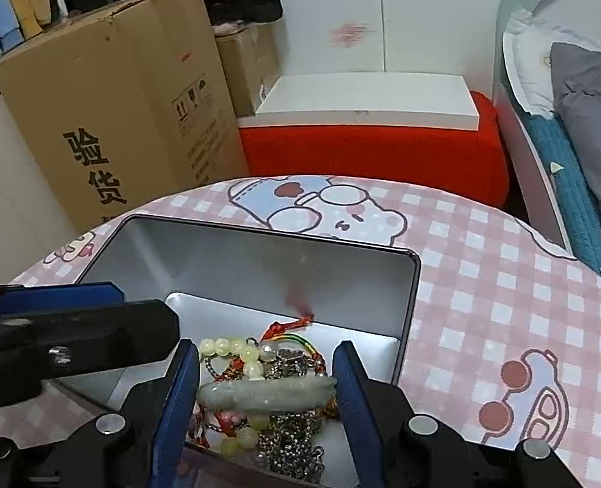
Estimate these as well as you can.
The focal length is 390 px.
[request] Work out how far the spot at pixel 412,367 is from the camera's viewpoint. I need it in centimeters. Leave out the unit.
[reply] 18.0
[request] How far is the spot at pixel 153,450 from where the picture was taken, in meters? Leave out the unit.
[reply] 0.068
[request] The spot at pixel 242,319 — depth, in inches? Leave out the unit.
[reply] 8.3
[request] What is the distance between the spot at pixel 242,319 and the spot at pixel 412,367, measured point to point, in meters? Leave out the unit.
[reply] 0.094
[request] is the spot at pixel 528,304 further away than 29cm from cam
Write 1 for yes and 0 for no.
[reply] 0
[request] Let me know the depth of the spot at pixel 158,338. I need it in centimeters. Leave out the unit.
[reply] 10.5
